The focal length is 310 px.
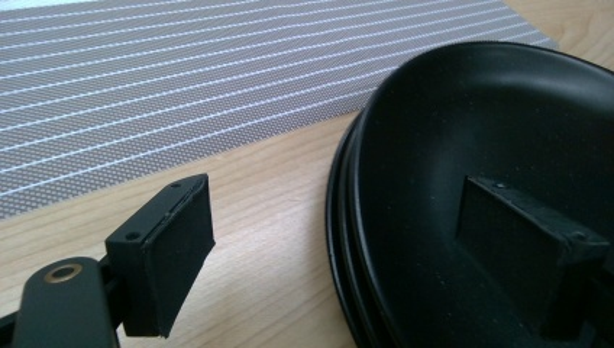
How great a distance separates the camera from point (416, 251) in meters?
0.133

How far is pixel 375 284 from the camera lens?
98 millimetres

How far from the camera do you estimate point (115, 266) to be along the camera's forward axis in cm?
6.4

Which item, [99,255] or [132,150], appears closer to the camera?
[99,255]

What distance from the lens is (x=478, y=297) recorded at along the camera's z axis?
11.8cm

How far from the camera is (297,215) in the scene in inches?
6.11

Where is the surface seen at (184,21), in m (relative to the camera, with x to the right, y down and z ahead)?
(-0.085, -0.107, 0.219)

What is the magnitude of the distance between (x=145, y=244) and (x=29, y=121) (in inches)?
5.93

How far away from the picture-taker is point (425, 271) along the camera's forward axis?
129 millimetres

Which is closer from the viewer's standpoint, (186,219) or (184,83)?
(186,219)

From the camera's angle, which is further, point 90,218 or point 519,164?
point 519,164

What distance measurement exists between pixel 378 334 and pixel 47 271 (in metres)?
0.088

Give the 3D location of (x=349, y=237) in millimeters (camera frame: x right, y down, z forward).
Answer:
(16, 23, 111)

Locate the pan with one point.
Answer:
(509, 180)

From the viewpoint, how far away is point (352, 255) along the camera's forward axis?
0.108 m

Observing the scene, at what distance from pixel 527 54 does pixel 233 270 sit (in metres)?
0.191

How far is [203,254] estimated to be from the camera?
0.292ft

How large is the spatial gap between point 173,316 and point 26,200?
115 mm
